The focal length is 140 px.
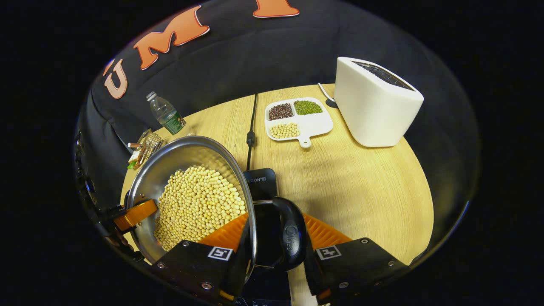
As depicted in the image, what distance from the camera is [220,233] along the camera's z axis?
9.0cm

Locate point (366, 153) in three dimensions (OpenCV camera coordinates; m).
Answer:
(0.220, -0.008, 0.263)

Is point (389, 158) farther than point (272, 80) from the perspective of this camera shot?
No

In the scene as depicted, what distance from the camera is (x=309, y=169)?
275mm

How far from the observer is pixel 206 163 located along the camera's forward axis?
0.196 m

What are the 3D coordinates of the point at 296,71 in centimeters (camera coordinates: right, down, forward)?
(8.3, -34.3, 39.3)

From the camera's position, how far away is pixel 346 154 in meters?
0.274

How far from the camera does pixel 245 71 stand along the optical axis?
14.33 inches

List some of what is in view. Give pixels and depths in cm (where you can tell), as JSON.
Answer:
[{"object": "steel pot", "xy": [178, 155], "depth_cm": 18.5}, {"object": "black induction cooktop", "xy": [260, 180]}, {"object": "white toaster", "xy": [374, 102]}, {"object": "black cable", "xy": [251, 133]}]

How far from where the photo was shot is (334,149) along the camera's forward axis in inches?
11.36

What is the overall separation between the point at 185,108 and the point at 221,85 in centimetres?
19.8

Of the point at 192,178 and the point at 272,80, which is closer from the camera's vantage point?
the point at 192,178

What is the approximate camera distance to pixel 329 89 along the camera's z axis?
426 mm

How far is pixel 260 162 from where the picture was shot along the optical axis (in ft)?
1.032

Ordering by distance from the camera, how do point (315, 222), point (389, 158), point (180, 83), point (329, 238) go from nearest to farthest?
point (329, 238), point (315, 222), point (389, 158), point (180, 83)

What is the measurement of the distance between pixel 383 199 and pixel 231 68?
1.893ft

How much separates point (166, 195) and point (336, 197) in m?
0.330

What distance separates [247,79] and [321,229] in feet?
1.639
